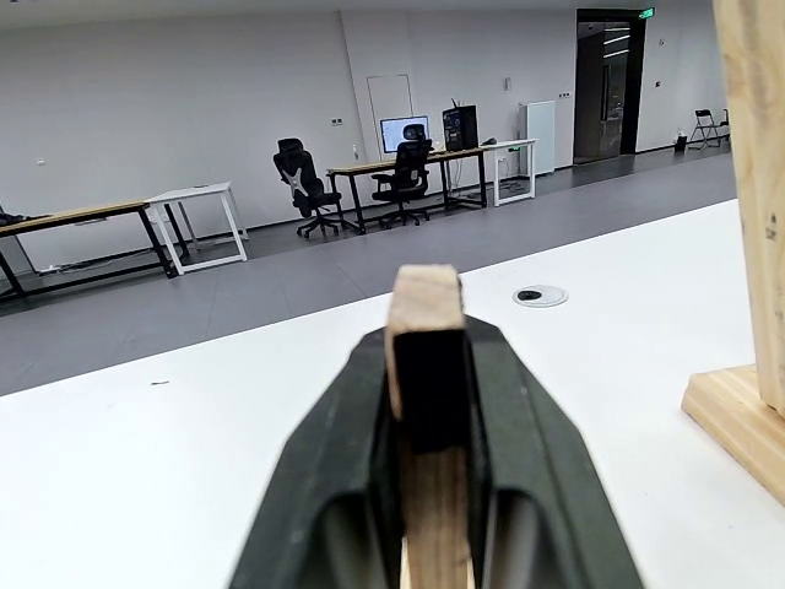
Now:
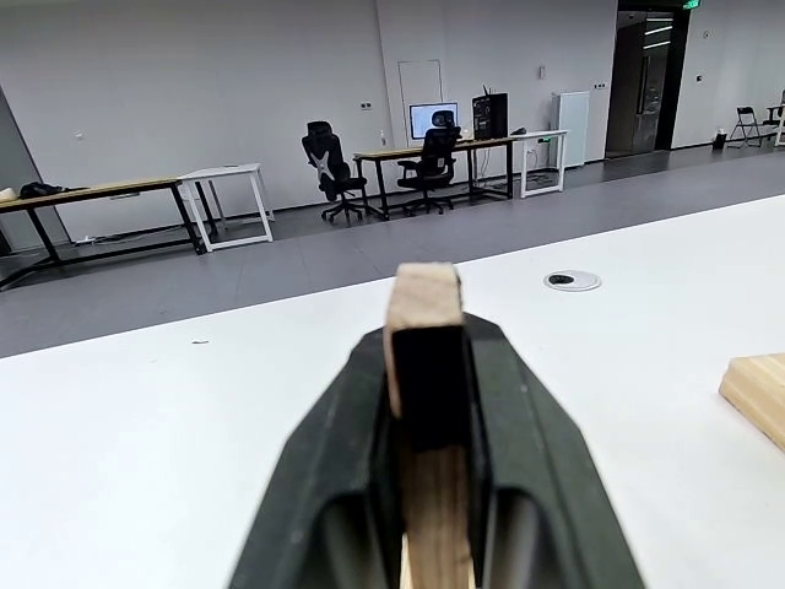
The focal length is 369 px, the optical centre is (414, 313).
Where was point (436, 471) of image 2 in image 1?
on the gripper
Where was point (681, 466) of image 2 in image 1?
[646, 490]
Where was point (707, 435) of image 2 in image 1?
[671, 454]
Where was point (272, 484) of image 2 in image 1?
on the gripper
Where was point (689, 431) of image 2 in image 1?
[654, 451]
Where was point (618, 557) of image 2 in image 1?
on the gripper
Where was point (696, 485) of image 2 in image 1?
[661, 509]
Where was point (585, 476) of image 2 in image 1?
on the gripper
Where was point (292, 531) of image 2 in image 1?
on the gripper
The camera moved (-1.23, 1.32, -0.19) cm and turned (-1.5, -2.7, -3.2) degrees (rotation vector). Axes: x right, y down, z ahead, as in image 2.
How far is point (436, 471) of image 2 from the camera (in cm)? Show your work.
Match in image 1: it moves with the camera, so can't triangulate
Depth by eye ≈ 7.3 cm
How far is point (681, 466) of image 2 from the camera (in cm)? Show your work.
Match in image 1: (646, 490)
Lens distortion: small
Corrected for the turn = (646, 490) rotated by (1.5, 2.7, 3.2) degrees = (657, 497)
Parallax in y = 497 - 466 = 31 px
Pixels from centre = 497 - 313 = 184 px
Depth = (focal length · move down - pixels from centre · move ahead) / parallax = (369 · 1.32 - 184 · (-0.19)) / 31 = (487.08 - (-34.96)) / 31 = 522.04 / 31 = 16.8 cm
